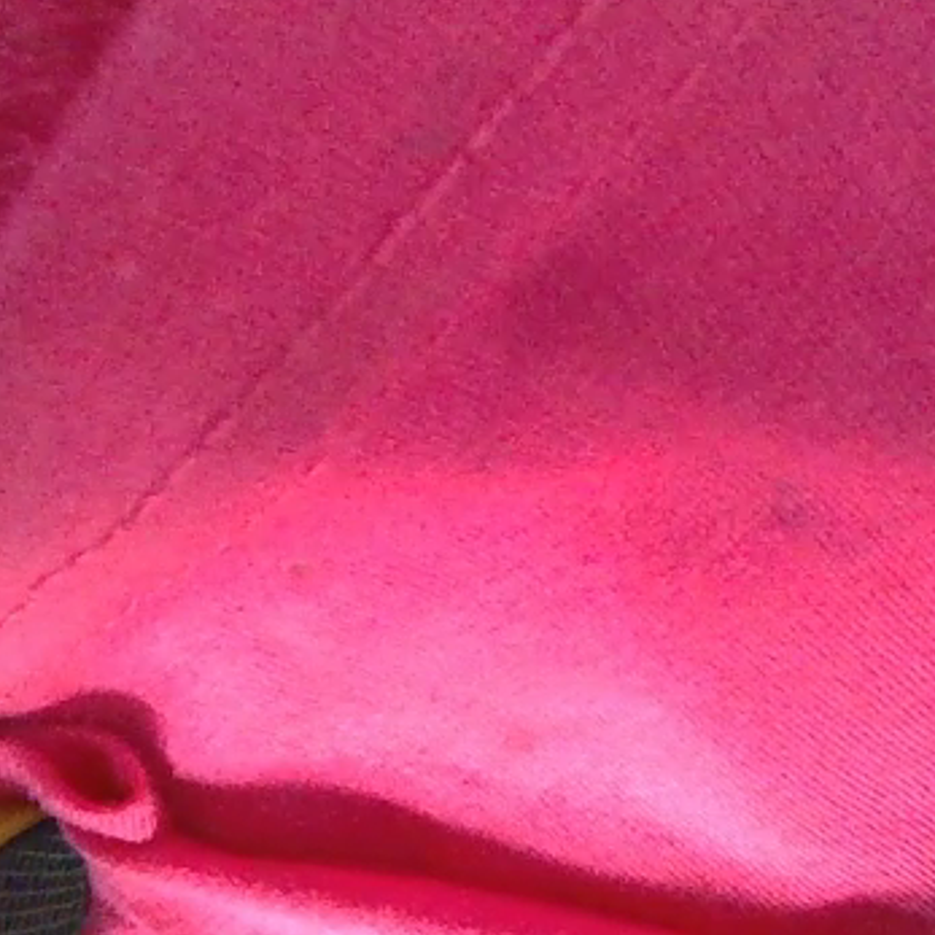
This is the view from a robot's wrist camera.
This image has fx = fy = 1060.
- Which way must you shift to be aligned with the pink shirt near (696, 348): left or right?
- Right.
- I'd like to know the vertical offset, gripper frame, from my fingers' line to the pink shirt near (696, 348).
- Up: 2 inches.
